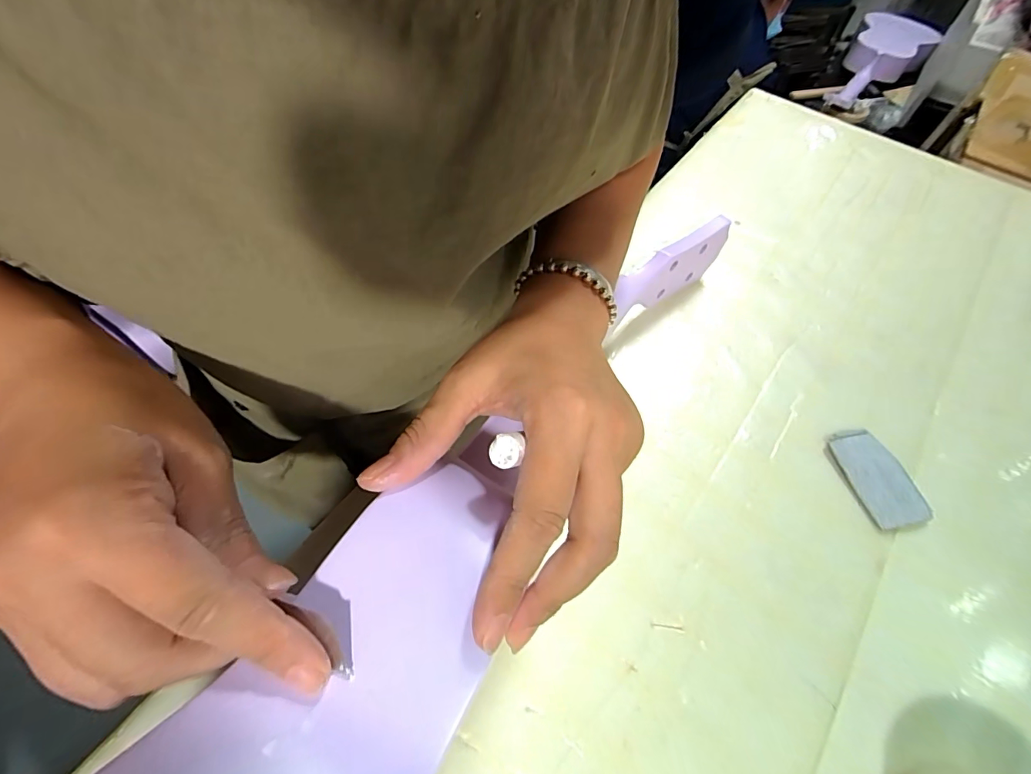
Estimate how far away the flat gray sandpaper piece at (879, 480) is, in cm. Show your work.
Opposite edges: (843, 431), (910, 528)
Actual size ≈ 8.8 cm
Apparent size = √((910 − 843)² + (528 − 431)²) = 118 px
Focal length ≈ 450 px
Depth = focal length × actual size ÷ apparent size = 450 × 8.8 ÷ 118 = 33.6 cm
